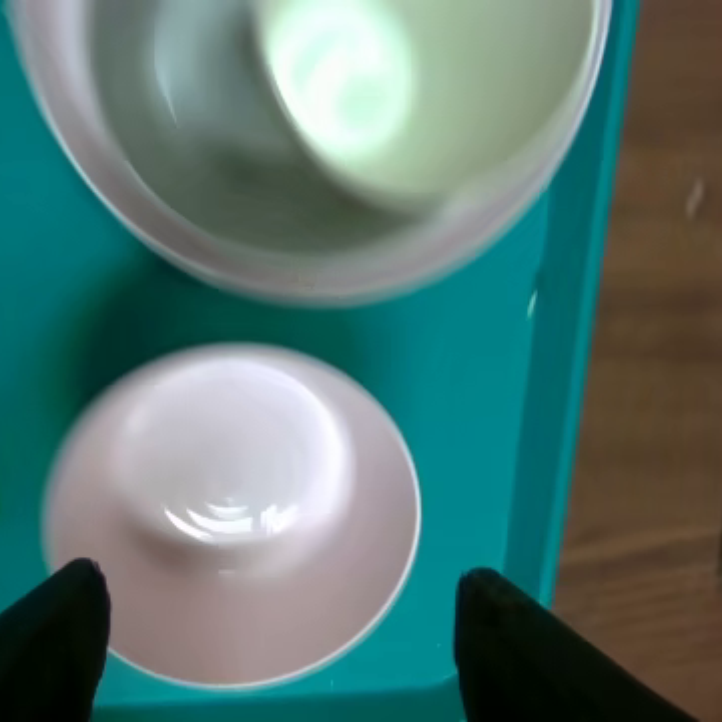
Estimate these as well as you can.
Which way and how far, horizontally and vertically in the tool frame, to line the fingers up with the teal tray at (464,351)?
70 mm right, 35 mm down
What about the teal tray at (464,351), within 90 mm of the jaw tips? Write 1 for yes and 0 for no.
0
